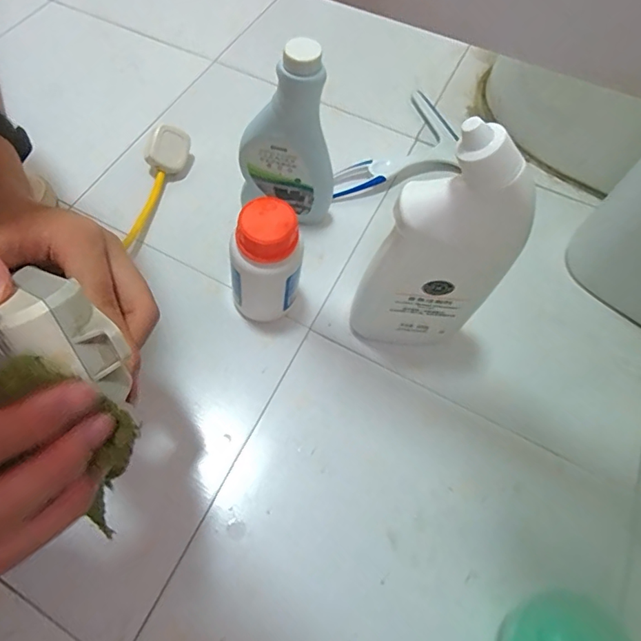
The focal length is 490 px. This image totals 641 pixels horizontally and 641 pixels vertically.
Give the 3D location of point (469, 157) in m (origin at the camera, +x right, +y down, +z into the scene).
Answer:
(0.084, -0.094, 0.282)

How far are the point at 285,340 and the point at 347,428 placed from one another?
0.098 m

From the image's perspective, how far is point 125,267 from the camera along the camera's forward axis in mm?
254

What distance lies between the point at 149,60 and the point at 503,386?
2.023 ft

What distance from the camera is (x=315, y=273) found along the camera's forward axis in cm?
50.9

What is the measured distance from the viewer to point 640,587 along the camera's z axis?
0.429 meters

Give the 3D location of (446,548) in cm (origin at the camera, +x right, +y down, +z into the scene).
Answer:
(9.4, 17.5, 41.4)

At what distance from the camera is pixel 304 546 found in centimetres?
39.7

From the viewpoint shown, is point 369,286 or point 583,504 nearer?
point 369,286

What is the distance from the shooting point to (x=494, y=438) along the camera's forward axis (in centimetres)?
46.3

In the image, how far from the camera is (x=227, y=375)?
443mm

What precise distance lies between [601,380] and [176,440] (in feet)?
1.303

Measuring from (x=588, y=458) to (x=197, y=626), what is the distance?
0.351 metres

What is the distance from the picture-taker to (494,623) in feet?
1.298

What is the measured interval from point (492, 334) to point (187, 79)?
51.5cm

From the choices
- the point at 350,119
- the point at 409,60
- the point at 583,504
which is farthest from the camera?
the point at 409,60

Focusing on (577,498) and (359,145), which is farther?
(359,145)

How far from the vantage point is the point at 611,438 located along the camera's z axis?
1.578ft

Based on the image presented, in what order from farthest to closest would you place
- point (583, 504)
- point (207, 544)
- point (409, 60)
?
point (409, 60), point (583, 504), point (207, 544)

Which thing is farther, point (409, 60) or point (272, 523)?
point (409, 60)

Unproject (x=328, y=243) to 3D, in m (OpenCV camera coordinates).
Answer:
(0.007, -0.085, 0.529)

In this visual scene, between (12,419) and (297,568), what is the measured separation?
29.3 centimetres

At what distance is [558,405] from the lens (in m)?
0.486
